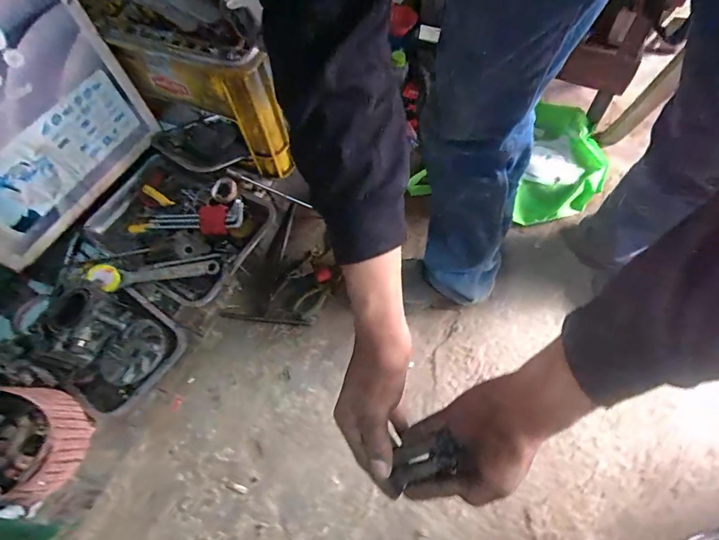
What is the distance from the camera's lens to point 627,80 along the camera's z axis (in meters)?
0.882

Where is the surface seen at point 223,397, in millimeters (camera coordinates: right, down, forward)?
(-266, 249, 779)

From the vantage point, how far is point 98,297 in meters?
0.682

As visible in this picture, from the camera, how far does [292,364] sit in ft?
2.630

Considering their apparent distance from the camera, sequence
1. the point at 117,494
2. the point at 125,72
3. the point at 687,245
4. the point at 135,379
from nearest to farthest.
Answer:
the point at 687,245 → the point at 135,379 → the point at 117,494 → the point at 125,72

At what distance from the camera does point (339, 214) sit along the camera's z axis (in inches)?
12.25

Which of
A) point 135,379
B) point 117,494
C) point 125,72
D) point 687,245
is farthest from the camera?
point 125,72

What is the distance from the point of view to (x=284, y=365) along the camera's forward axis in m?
0.802

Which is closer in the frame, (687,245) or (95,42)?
(687,245)

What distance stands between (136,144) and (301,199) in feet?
1.182

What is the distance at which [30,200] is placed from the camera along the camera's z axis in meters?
0.681

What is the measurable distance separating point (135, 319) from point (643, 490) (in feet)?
3.067

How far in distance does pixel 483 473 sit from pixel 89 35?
35.40 inches

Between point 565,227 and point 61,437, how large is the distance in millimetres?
1010

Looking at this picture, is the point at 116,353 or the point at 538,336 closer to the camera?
the point at 116,353

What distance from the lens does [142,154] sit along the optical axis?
0.857 m

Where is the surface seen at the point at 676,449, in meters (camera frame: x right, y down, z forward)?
(0.570, 0.322, 0.713)

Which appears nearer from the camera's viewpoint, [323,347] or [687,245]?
[687,245]

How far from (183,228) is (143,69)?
38.0 cm

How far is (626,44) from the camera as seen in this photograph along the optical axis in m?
0.861

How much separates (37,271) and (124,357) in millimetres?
280

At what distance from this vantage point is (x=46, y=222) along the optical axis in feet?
2.383

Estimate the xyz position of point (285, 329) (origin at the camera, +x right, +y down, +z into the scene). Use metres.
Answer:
(-0.155, 0.125, 0.832)
